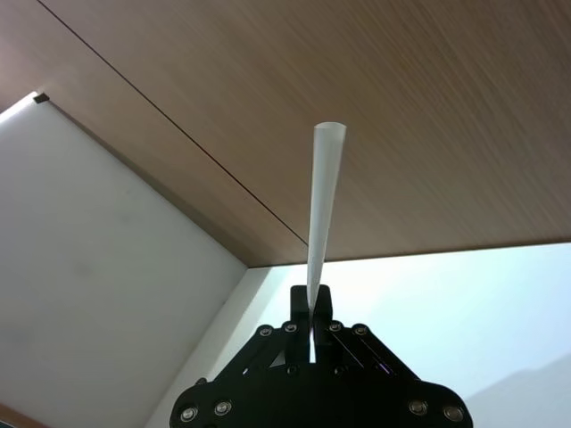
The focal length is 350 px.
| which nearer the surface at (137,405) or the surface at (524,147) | the surface at (524,147) |
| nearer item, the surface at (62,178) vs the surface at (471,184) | the surface at (471,184) |
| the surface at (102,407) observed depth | 79.6 centimetres |
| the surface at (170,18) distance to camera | 40.7 centimetres |
